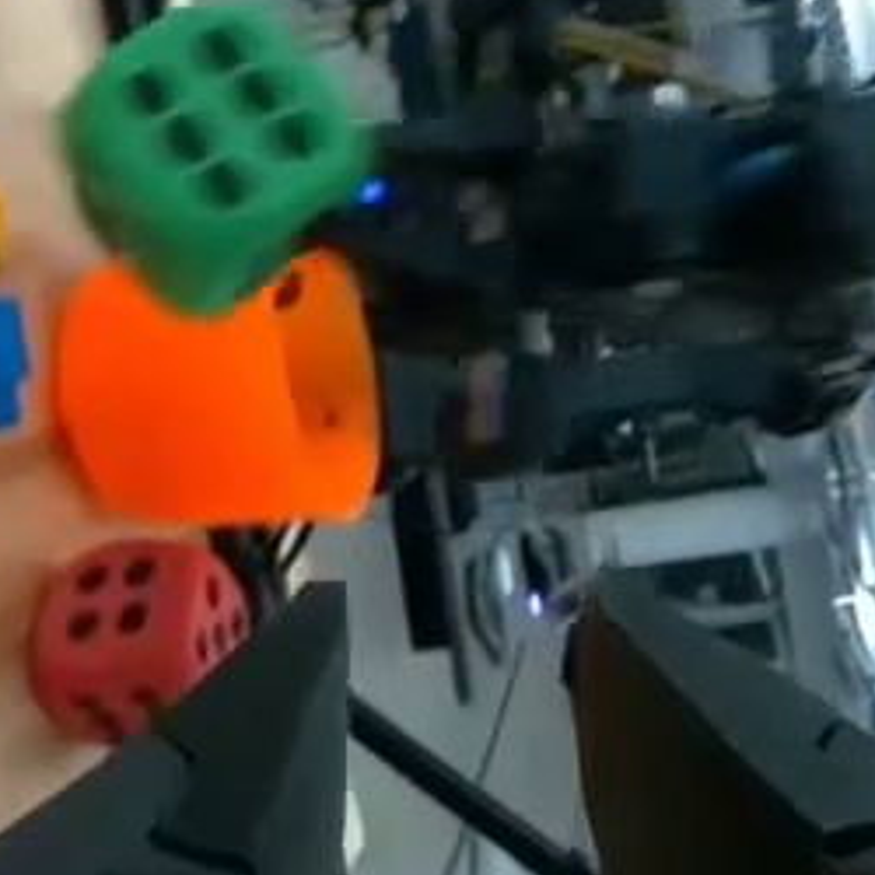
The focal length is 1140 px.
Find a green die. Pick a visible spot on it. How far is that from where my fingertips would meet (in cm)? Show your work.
Where the fingertips would meet: at (461, 622), depth ≈ 11.0 cm
Green die: at (211, 134), depth ≈ 35.6 cm
Forward = object depth - fingertip depth = 35.6 - 11.0 = 24.6 cm
Right of the fingertips ≈ -5.5 cm
Down from the fingertips ≈ -11.0 cm
Distance = √(forward² + right² + down²) = √(24.6² + (-5.5)² + (-11.0)²) = 27.5 cm
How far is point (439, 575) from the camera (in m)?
1.19
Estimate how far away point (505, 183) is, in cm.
42.7
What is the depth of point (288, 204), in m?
0.36
